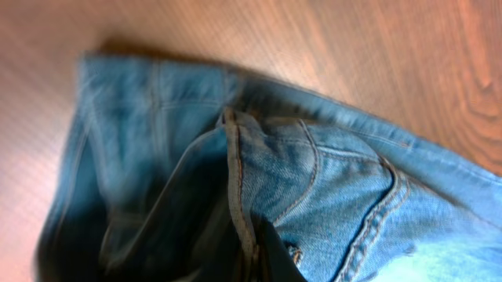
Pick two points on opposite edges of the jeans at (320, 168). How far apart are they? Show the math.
Real size: about 36.9 cm
Edge pixels: (61, 168), (481, 168)
Apparent size = 481 - 61 = 420 px
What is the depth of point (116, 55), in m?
0.158
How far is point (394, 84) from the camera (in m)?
0.205
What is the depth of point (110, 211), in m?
0.179
